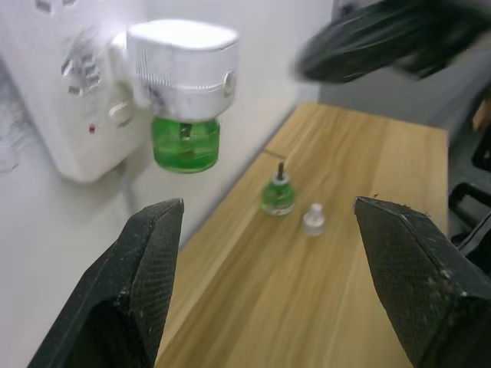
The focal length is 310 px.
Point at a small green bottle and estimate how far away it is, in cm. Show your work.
Position in the image: (278, 193)
Opposite edges: (265, 188), (293, 190)
Size in the image = sqrt((293 - 265)^2 + (190 - 188)^2) = 28 px
Actual size ≈ 3.8 cm
Distance = focal length * actual size / size in the image = 310 * 3.8 / 28 = 42.1 cm
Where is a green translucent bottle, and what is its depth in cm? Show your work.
Position in the image: (186, 147)
Opposite edges: (153, 144), (219, 147)
Size in the image = sqrt((219 - 153)^2 + (147 - 144)^2) = 66 px
Actual size ≈ 4.0 cm
Distance = focal length * actual size / size in the image = 310 * 4.0 / 66 = 18.8 cm
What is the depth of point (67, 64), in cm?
15.1
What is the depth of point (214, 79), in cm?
15.8
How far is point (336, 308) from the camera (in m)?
0.31
